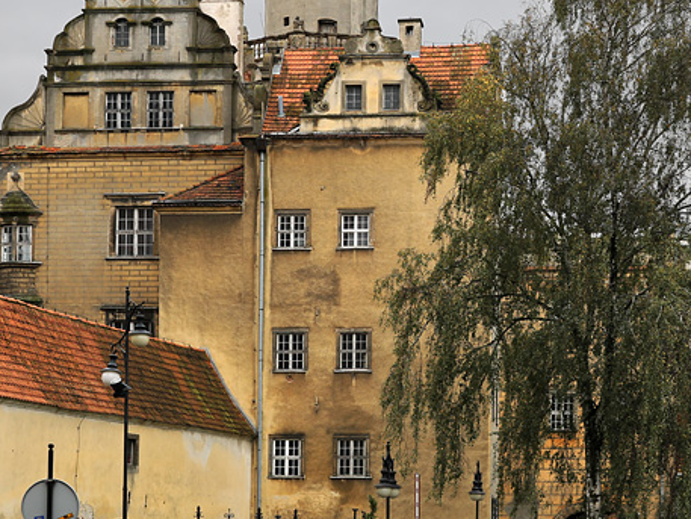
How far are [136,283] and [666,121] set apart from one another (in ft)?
78.3

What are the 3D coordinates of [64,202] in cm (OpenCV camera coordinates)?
(-878, -182, 5354)

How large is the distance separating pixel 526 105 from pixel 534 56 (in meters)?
1.03

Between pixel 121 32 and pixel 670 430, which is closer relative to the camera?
pixel 670 430

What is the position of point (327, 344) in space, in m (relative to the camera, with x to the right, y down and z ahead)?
(-0.51, 2.44, 49.12)

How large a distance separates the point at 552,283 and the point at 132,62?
2356cm

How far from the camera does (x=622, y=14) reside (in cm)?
3384

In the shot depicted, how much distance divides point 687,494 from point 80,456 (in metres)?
14.3

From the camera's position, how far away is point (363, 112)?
49.3 metres

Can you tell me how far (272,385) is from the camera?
162 ft

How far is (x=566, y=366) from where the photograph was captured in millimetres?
32478

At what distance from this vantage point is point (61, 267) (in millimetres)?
53725

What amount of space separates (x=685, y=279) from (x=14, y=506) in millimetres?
14766

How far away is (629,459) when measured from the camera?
3218 cm

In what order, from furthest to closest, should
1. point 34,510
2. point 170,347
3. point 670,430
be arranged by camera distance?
point 170,347 > point 670,430 > point 34,510

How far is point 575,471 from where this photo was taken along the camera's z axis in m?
34.9

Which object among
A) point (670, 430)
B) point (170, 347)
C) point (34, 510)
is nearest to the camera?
point (34, 510)

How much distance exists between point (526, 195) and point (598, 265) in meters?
2.01

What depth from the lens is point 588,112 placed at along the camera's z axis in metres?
33.6

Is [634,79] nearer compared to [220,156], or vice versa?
[634,79]

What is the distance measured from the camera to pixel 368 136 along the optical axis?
48953mm

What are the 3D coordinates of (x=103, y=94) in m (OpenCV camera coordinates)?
(-7.63, -5.22, 53.77)
